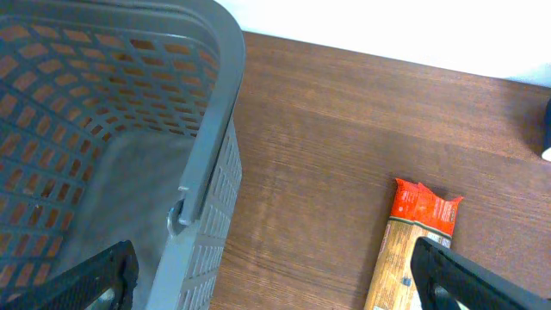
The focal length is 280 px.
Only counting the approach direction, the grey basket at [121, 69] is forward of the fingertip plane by 25.6 cm.
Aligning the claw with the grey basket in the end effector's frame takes 17.7 cm to the left and 2.1 cm up.
